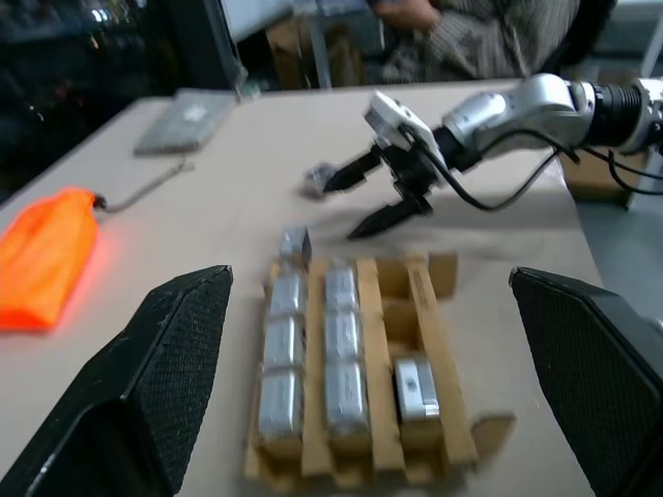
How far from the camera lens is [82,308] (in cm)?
41.1

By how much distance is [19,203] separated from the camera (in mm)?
591

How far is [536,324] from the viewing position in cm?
9.3

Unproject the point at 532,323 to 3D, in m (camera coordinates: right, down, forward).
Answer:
(0.046, 0.017, 0.095)

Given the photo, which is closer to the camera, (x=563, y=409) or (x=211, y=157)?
(x=563, y=409)

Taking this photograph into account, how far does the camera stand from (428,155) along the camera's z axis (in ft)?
1.16

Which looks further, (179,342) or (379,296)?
(379,296)

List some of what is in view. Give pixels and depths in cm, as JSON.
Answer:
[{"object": "seated person", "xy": [466, 31], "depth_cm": 90.1}]

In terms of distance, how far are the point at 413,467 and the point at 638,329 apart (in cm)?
21.9

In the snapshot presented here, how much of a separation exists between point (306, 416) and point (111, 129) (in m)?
0.73

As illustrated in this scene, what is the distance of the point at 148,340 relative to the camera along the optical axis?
0.214 ft

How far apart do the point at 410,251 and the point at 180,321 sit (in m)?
0.35

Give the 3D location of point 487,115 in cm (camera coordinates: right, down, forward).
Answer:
(14.1, -12.4, 37.2)

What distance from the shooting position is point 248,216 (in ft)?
1.62

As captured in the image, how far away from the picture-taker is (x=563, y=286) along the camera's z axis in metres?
0.08

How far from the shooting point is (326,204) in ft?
1.61

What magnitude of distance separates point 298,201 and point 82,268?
254 millimetres

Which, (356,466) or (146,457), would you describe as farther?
(356,466)
